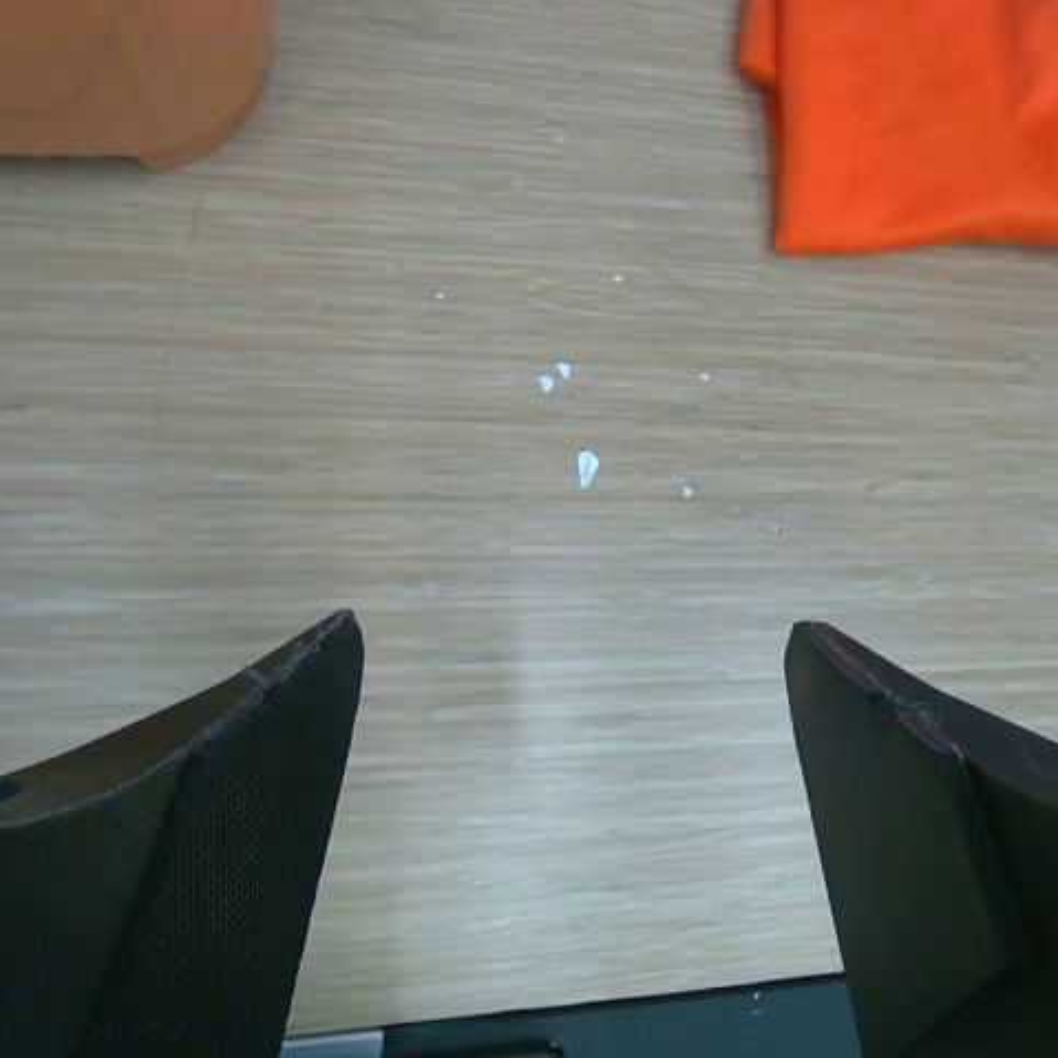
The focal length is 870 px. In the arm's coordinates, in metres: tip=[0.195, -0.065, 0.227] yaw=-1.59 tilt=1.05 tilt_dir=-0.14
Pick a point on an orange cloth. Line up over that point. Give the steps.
Orange cloth: at (935, 120)
Going straight down, the gripper lands at: (479, 661)
Gap right in the picture ≈ 0.212 m
Gap up in the picture ≈ 0.259 m
Picture right, in the arm's axes = (cos(yaw), sin(yaw)) = (cos(-1.59), sin(-1.59)) = (-0.019, -1.000)
Picture up, in the arm's axes = (-sin(yaw), cos(yaw)) = (1.000, -0.019)
Move = gap right * picture right + gap up * picture up = 0.212 * (-0.019, -1.000) + 0.259 * (1.000, -0.019) = (0.255, -0.217) m
Goal = tip + move = (0.195, -0.065) + (0.255, -0.217) = (0.450, -0.282) m
Length of the move = sqrt(0.255^2 + (-0.217)^2) = 0.335 m
Lined up before moving (within 0.02 m)? 0.335 >= 0.02, so no
